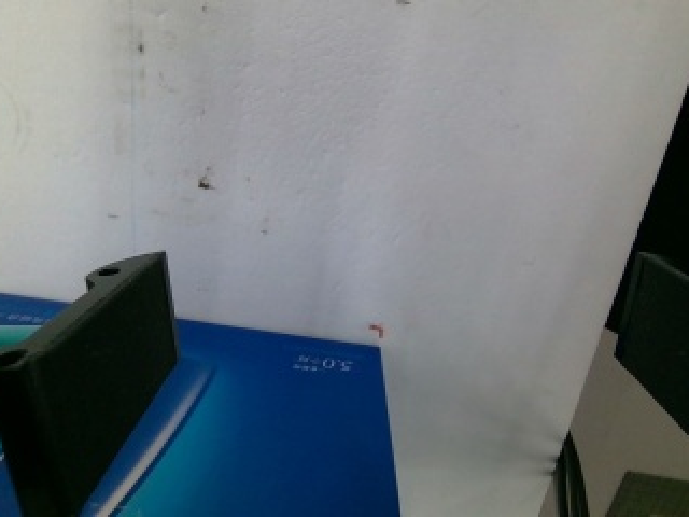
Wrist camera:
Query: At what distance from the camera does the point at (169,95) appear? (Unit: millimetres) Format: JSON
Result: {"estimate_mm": 250}
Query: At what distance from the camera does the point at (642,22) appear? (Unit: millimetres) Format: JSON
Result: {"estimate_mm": 240}
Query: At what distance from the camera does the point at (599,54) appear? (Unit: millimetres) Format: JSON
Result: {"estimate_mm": 244}
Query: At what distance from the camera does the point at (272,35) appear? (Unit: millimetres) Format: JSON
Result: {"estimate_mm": 241}
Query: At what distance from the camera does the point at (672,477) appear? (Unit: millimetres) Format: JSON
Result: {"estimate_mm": 1196}
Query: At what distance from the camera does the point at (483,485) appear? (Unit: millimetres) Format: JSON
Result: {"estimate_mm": 337}
